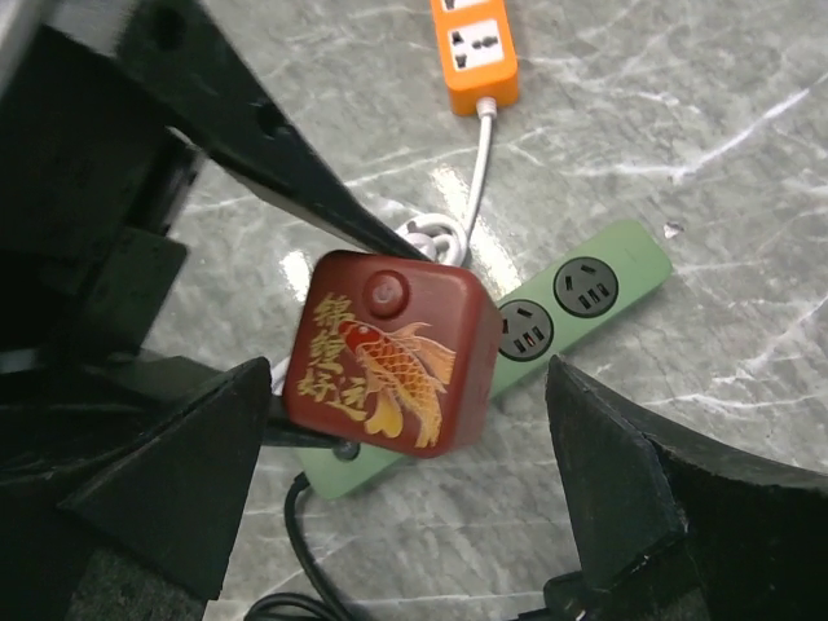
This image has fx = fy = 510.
[request] If the green power strip were pushed straight away from the red plug cube at (395, 356), which way would it move from the camera's view, right or left?
[reply] right
[request] Sorting items by how far they are from the camera, farthest first, does the green power strip come after the red plug cube at (395, 356)?
[reply] no
[request] Which side of the photo is the green power strip on, left or right?
[reply] right
[request] In a depth map where nearer surfaces are rendered brighter, which of the green power strip or the red plug cube at (395, 356) would appear darker?
[reply] the green power strip
